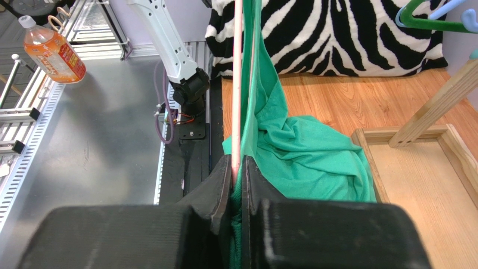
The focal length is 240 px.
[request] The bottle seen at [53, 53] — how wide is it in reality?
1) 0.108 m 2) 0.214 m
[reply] 1
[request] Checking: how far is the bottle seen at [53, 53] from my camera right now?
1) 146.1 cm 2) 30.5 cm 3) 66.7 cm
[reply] 3
